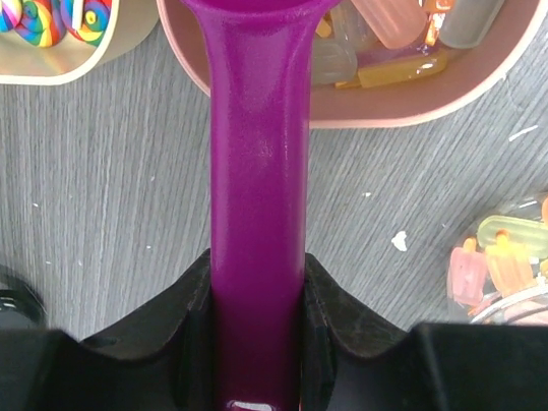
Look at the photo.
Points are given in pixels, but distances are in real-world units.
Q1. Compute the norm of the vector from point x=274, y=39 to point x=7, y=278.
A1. Around 27.6 cm, point to point.

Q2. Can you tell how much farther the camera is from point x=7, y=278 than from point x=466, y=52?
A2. 15.2 cm behind.

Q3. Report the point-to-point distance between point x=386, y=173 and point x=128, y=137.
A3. Straight line: 11.8 cm.

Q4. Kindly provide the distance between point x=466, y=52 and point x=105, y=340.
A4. That's roughly 12.7 cm.

